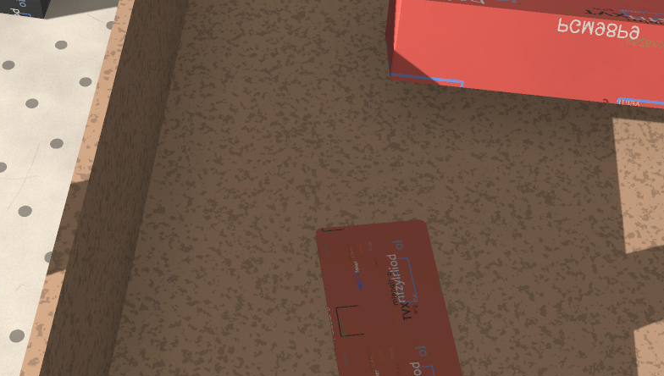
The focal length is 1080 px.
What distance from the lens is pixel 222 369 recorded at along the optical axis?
1.537 feet

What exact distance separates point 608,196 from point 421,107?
0.345 feet

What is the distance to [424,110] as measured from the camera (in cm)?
56.2

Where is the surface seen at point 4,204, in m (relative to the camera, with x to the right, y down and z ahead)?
(-0.156, 0.008, 0.512)

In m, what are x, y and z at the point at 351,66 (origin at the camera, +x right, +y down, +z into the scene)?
(0.010, -0.065, 0.576)

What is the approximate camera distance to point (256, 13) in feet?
1.947

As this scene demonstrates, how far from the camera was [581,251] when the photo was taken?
519 millimetres

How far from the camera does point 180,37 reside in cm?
57.9

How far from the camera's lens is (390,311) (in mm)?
491

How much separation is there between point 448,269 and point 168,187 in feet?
0.458

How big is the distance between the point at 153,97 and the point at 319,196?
3.64 inches

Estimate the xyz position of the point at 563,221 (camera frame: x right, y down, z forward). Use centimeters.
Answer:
(11.3, 1.6, 52.8)

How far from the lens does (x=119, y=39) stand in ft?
1.372

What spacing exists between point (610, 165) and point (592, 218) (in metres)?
0.036

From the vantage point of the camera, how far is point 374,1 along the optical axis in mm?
606

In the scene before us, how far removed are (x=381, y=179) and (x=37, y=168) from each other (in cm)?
16.8

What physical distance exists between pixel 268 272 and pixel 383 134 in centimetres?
10.1

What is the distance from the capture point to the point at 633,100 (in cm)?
50.8
